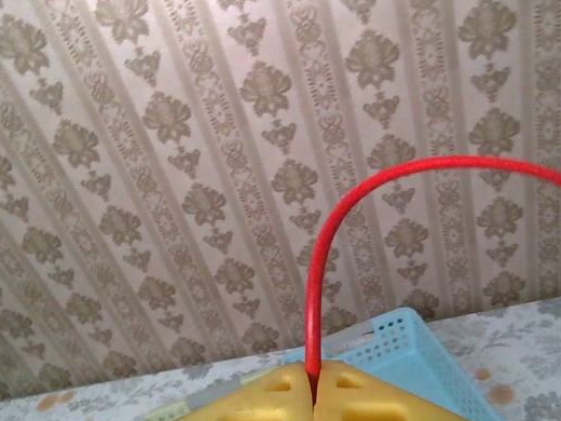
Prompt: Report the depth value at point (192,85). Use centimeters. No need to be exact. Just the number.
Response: 56

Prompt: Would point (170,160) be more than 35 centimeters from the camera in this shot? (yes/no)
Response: yes

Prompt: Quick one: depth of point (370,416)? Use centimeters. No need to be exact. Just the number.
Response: 7

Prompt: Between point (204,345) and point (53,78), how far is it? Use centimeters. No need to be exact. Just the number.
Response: 49

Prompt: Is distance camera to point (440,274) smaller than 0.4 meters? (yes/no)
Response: no

